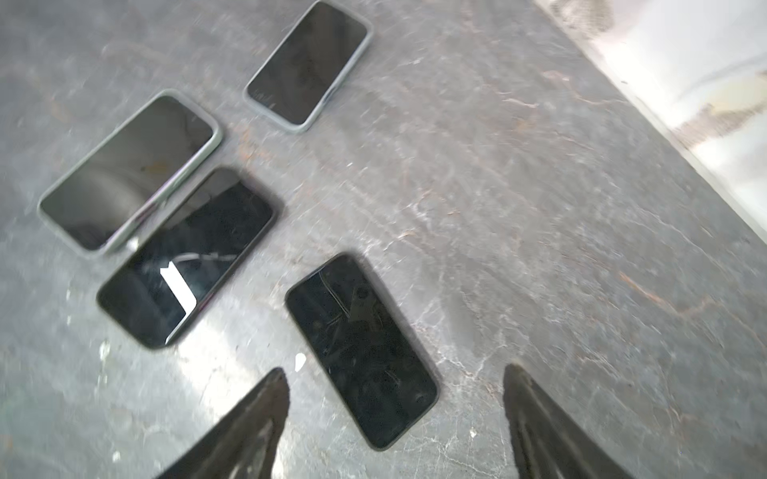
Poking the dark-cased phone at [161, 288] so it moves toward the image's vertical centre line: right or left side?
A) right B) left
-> B
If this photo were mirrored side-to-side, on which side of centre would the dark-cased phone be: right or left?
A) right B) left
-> A
